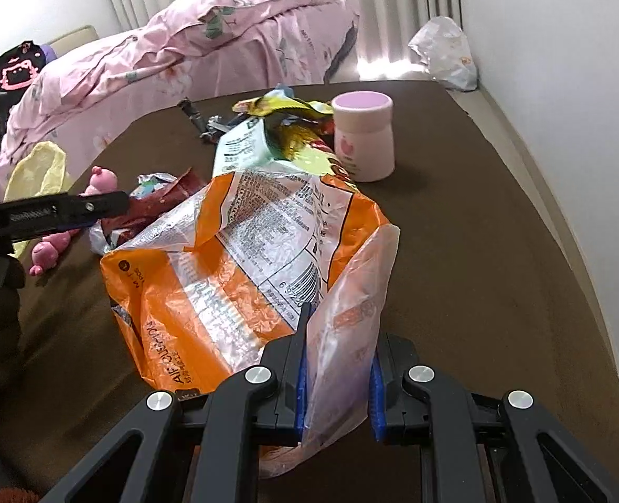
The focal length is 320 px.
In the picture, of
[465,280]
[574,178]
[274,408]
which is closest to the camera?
[274,408]

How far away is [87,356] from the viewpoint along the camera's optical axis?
17.7 cm

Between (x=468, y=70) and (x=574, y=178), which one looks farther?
(x=468, y=70)

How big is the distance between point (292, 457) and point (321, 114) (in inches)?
11.16

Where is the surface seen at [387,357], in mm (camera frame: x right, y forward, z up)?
(22, 87, -30)

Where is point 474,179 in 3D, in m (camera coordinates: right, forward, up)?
(0.142, 0.251, 0.061)

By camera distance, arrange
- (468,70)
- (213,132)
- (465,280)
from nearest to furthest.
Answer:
(465,280) < (213,132) < (468,70)

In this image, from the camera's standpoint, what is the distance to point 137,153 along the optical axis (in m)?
0.394

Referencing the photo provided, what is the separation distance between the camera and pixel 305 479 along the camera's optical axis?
4.70 inches

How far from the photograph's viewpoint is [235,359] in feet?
0.408

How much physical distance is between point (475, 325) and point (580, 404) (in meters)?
0.078

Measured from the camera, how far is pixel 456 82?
146.4 centimetres

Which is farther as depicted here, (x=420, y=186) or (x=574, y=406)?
(x=420, y=186)

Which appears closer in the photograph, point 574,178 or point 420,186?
point 420,186

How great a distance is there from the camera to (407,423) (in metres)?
0.064

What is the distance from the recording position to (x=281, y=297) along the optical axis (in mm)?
137

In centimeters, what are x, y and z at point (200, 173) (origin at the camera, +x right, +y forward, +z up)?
(-11.5, 31.9, 7.9)

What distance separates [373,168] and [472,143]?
13.1cm

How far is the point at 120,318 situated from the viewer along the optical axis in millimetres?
142

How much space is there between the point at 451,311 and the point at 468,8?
6.732 ft

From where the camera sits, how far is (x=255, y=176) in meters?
0.162

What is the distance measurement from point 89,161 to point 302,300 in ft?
3.121

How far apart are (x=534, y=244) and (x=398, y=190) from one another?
0.383ft
